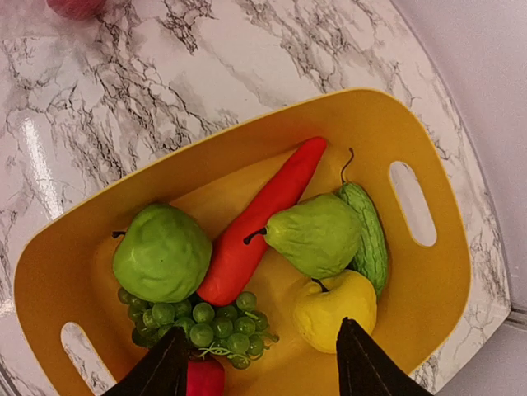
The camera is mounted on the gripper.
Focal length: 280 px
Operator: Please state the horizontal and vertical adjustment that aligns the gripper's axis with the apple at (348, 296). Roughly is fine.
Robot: right: 7 cm, then down: 8 cm
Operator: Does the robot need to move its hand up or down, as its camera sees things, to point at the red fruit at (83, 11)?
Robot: up
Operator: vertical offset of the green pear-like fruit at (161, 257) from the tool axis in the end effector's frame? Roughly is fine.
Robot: down: 3 cm
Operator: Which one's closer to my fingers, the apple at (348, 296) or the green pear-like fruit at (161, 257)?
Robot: the green pear-like fruit
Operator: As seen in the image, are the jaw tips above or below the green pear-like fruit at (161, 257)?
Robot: below
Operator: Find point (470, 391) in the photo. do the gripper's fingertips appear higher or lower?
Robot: higher
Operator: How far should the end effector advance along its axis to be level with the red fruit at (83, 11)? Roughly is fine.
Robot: 25 cm
